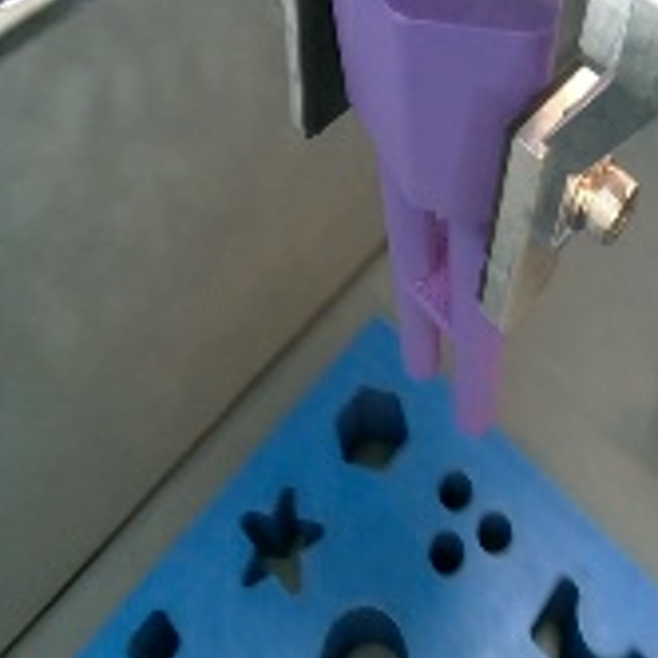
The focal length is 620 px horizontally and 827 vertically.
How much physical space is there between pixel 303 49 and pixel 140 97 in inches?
11.19

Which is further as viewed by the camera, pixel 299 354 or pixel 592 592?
pixel 299 354

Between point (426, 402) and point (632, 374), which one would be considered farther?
point (632, 374)

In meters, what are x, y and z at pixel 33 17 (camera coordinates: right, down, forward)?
(-0.175, -0.139, 0.377)

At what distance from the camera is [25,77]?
0.371 metres

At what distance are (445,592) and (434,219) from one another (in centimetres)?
17.6

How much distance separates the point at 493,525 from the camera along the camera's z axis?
0.331 metres

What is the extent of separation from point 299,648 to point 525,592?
11.3 centimetres

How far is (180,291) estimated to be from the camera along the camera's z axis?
40.9 centimetres

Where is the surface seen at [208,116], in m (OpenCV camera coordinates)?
(-0.079, -0.105, 0.414)

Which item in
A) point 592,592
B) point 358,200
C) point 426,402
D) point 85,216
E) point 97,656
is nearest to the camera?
point 592,592

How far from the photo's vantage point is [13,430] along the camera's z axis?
37.1cm

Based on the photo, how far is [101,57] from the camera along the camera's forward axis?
387 millimetres

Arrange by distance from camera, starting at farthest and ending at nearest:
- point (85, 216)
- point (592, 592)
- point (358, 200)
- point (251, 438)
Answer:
1. point (358, 200)
2. point (251, 438)
3. point (85, 216)
4. point (592, 592)

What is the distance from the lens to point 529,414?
401mm

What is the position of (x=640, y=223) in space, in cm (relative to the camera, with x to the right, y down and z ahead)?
(23.9, -6.1, 45.9)

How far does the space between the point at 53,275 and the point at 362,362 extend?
18.7cm

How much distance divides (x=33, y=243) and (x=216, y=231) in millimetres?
108

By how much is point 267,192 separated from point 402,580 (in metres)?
0.219

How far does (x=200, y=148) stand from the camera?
41.2 centimetres

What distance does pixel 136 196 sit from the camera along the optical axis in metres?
0.397

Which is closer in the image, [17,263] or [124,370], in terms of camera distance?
[17,263]

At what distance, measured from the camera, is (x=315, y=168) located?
44.7 cm
